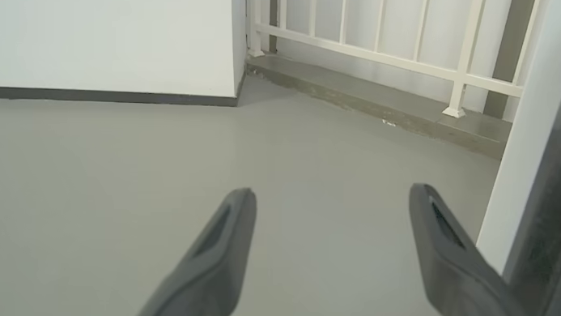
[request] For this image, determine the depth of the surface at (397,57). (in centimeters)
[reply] That's 129.6 centimeters.
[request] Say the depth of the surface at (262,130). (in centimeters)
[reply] It's roughly 138.2 centimeters from the lens.
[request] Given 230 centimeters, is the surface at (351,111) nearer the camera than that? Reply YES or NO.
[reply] YES
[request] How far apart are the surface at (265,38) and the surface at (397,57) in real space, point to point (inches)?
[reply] 25.4 inches or so.
